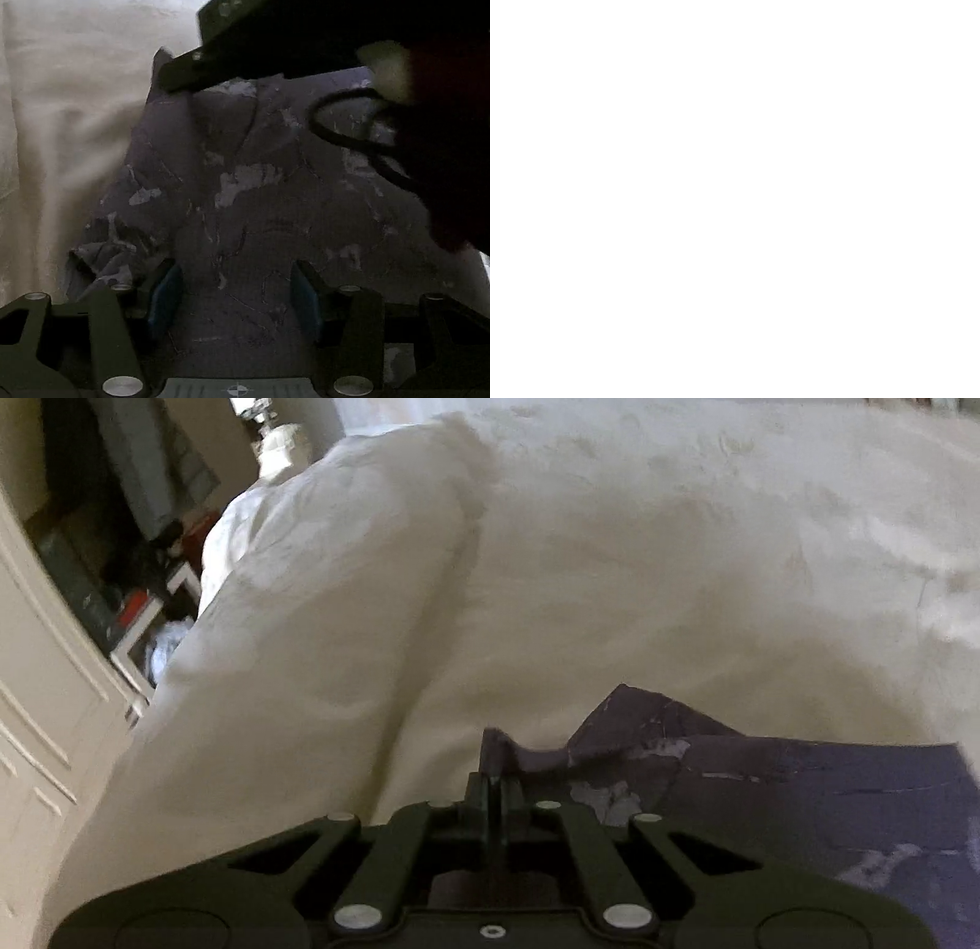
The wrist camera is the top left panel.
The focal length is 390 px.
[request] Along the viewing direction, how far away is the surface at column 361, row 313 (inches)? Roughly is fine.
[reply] 3 in
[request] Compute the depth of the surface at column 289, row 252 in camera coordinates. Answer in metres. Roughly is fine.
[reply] 0.15 m
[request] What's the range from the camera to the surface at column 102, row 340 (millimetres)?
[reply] 76 mm
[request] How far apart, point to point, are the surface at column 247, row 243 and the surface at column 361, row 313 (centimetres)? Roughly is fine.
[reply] 6 cm
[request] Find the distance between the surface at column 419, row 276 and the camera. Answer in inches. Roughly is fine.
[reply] 6 in
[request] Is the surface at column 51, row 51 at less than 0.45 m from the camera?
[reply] yes
